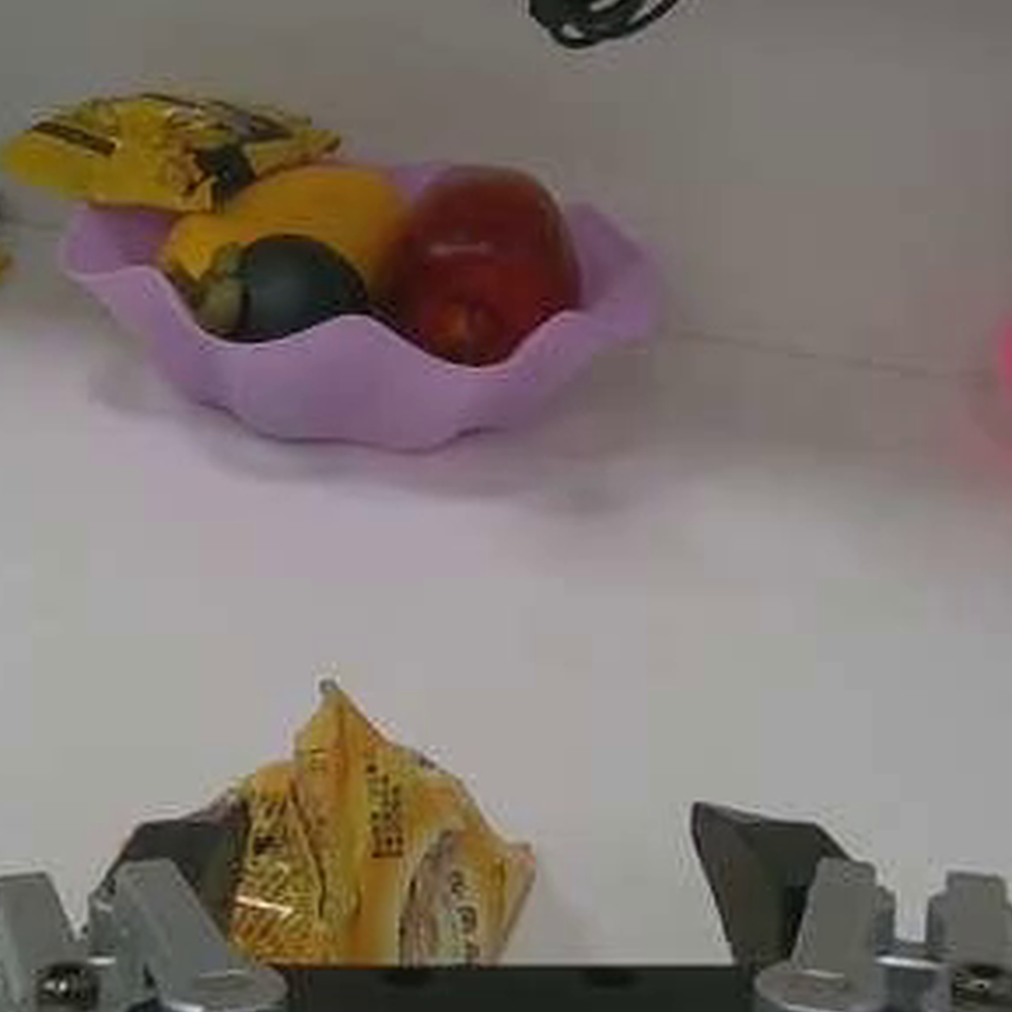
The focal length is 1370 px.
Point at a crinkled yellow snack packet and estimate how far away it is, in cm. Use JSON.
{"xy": [124, 152], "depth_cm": 50.5}
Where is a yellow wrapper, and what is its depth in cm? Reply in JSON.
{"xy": [372, 856], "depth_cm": 22.6}
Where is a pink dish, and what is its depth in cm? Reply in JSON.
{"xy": [341, 379], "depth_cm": 42.6}
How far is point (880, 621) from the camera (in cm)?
40.2
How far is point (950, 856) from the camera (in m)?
0.316
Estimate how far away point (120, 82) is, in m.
0.588
